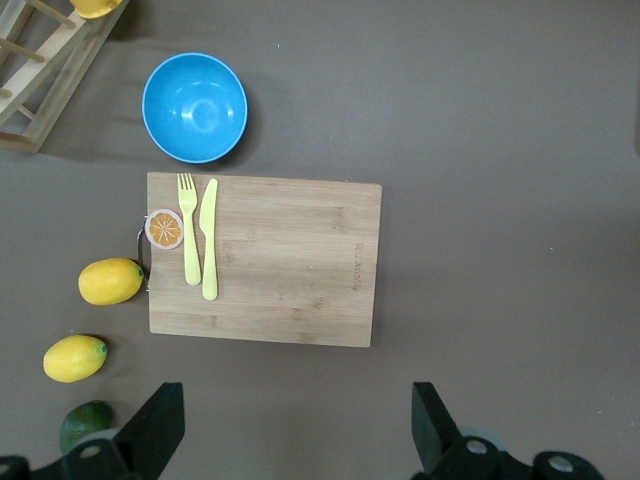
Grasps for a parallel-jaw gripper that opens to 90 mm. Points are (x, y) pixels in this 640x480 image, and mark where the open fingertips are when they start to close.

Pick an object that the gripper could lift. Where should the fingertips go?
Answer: [[102, 252], [128, 306]]

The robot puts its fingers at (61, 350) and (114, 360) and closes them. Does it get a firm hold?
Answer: No

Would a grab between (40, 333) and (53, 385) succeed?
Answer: No

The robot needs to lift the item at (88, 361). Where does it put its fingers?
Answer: [[61, 332], [96, 378]]

